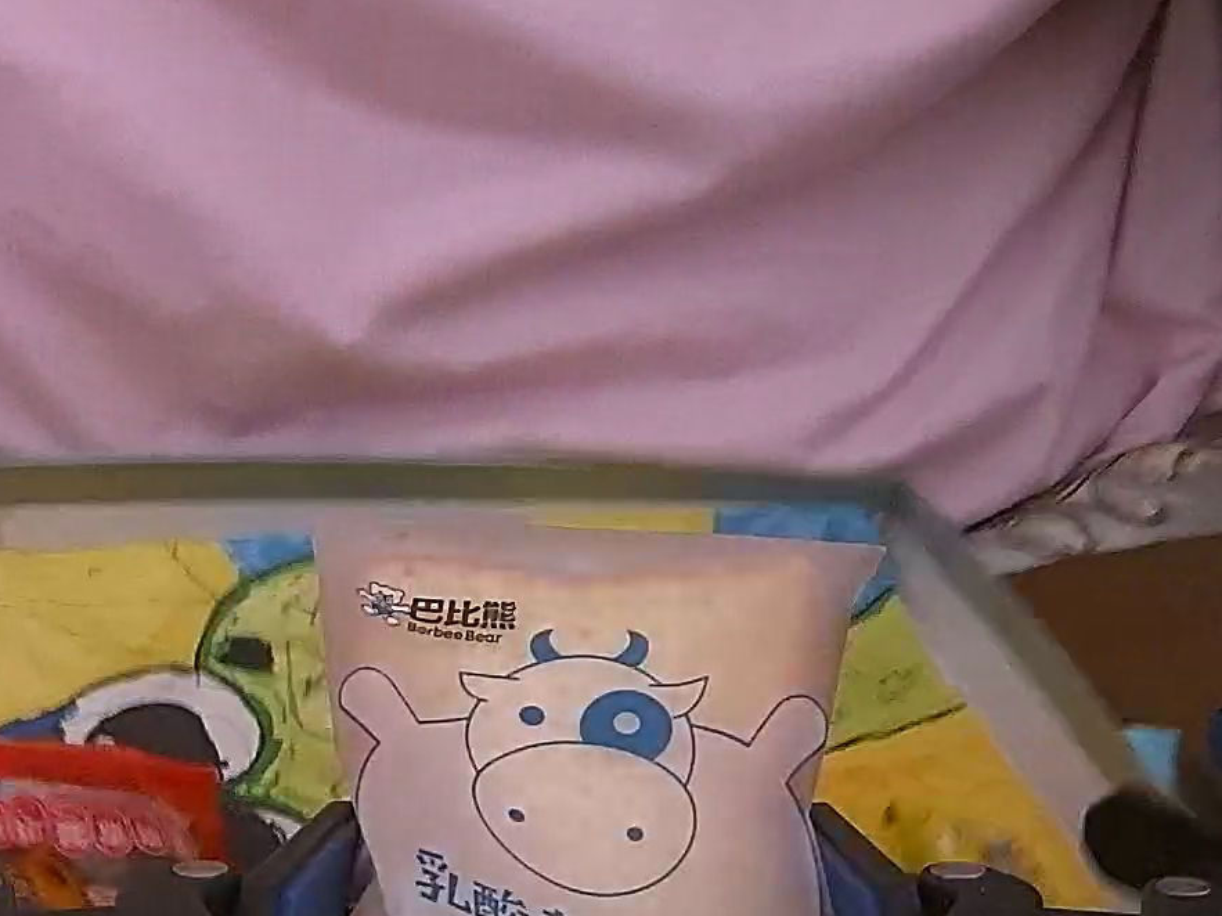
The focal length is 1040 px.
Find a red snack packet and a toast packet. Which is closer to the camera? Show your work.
Red snack packet: pixel (58, 814), depth ≈ 18.6 cm
Toast packet: pixel (577, 800), depth ≈ 13.3 cm
Comparison: 13.3 < 18.6
Closer: toast packet
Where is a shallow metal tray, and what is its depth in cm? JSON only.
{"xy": [999, 620], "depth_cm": 31.5}
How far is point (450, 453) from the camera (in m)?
0.30
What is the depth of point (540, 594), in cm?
15.0
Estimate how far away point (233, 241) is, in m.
0.25
